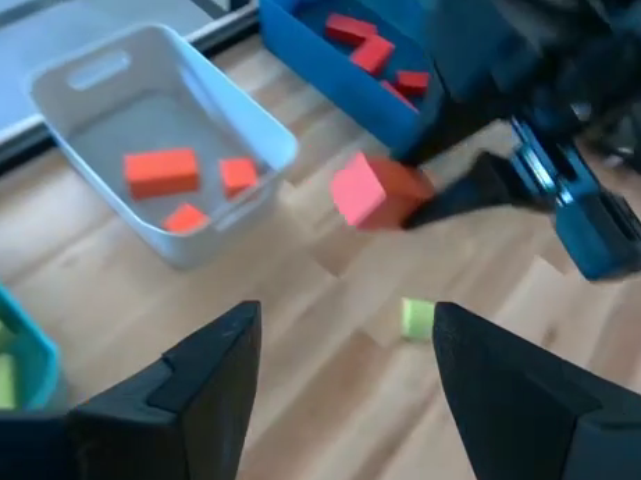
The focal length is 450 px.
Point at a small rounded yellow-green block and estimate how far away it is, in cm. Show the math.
Location: (417, 309)
Opposite edges: (418, 299), (418, 340)
Size in the image = 340 - 299 = 41 px
Physical size ≈ 3.5 cm
Distance from the camera = focal length × physical size / size in the image = 450 × 3.5 / 41 = 38.4 cm
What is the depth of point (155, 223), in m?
0.402
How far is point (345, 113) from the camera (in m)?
0.503
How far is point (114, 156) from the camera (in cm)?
42.3
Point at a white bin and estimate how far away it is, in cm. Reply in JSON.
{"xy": [136, 96], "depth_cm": 44.6}
